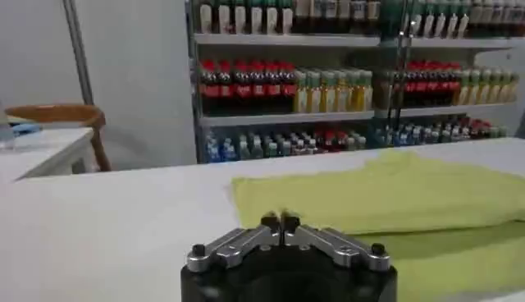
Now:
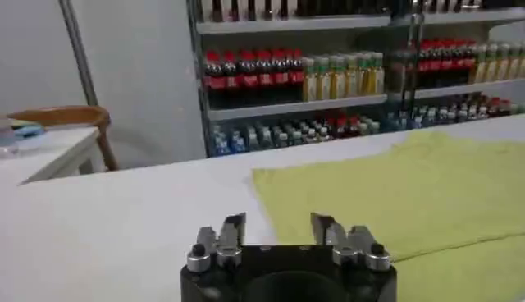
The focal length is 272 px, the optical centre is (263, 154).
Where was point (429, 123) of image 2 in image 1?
[413, 141]
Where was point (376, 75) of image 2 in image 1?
[365, 92]
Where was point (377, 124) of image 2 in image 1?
[364, 139]
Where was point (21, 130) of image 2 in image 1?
[18, 127]
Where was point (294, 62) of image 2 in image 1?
[287, 75]
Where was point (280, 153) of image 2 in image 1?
[262, 164]
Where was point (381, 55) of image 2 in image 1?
[370, 73]
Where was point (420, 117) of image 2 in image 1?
[405, 135]
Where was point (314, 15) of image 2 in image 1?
[308, 32]
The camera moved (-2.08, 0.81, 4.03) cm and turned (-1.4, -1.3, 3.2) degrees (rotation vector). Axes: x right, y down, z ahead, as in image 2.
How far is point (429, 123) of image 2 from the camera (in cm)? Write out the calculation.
Same point in image 1: (413, 141)
Lens distortion: small
Corrected for the turn = (413, 141) rotated by (1.4, 1.3, -3.2) degrees = (420, 125)
Parallax in x = 420 - 429 = -9 px, too small to triangulate
Estimated depth ≈ 147.8 cm
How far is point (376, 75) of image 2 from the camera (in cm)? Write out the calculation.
Same point in image 1: (365, 92)
Lens distortion: small
Corrected for the turn = (365, 92) rotated by (1.4, 1.3, -3.2) degrees = (369, 79)
Parallax in x = 369 - 376 = -7 px, too small to triangulate
Estimated depth ≈ 133.0 cm
